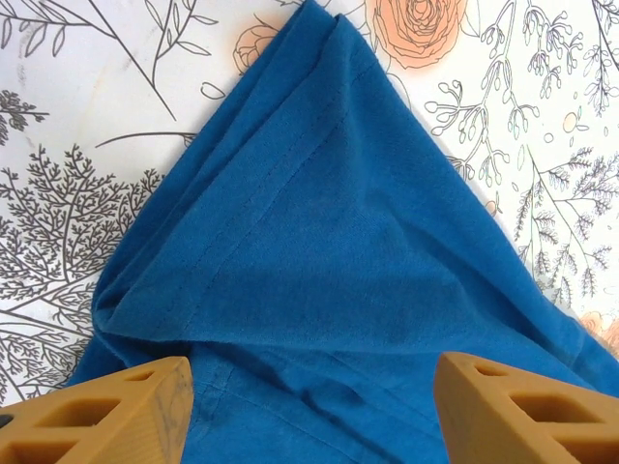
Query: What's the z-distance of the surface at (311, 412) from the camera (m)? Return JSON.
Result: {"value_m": 0.158}
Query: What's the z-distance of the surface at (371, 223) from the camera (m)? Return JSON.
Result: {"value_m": 0.136}
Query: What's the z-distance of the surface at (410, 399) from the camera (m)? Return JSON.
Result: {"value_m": 0.173}
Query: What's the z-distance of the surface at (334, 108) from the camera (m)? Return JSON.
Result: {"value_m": 0.121}
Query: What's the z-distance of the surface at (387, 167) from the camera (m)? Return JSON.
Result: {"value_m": 0.136}
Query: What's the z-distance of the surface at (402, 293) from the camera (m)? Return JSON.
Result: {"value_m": 0.147}
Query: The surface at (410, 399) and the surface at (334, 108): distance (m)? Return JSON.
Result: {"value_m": 0.132}
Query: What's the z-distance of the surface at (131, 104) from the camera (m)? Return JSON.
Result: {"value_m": 0.105}
